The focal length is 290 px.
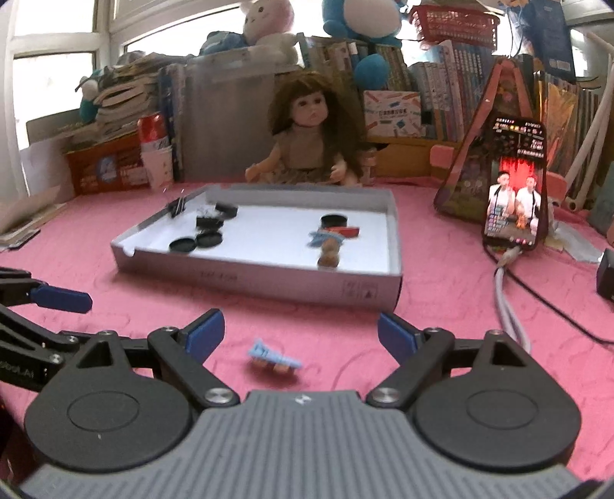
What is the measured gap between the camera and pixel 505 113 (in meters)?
0.279

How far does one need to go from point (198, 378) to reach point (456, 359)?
7.8 cm

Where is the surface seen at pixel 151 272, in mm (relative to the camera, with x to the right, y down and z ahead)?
(-159, 29, 267)

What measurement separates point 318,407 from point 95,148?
0.865 metres

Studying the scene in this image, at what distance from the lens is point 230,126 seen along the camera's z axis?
592mm

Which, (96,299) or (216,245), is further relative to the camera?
(216,245)

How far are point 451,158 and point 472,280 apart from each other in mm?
232

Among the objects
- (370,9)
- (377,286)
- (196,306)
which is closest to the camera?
(377,286)

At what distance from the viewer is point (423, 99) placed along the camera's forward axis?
506mm

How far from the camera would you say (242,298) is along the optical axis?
245 mm

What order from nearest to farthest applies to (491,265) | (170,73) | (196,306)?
(196,306) < (491,265) < (170,73)

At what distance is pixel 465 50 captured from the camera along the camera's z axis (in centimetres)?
44.0

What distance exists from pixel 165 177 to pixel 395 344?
2.060 ft

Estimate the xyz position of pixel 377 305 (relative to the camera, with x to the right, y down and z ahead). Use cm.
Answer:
(5.8, 4.8, 21.9)

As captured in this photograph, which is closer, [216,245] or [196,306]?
[196,306]

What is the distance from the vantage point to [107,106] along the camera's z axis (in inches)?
21.97

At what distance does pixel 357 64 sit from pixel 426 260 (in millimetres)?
454

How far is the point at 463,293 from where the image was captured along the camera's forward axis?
0.765ft

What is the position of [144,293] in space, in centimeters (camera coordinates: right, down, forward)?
(-15.8, 4.9, 24.9)

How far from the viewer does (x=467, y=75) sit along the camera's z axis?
1.529 ft

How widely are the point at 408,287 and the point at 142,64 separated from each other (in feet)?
2.402

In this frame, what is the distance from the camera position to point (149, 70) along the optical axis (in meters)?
0.527
